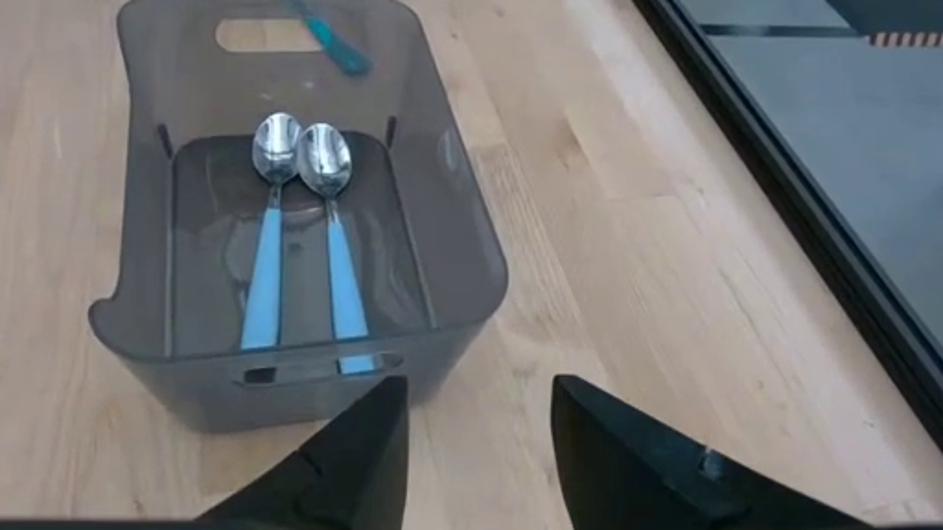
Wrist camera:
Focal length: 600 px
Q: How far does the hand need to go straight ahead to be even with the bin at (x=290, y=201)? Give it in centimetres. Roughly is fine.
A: About 22 cm.
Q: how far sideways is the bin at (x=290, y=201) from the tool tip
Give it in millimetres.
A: 82 mm to the left, approximately.
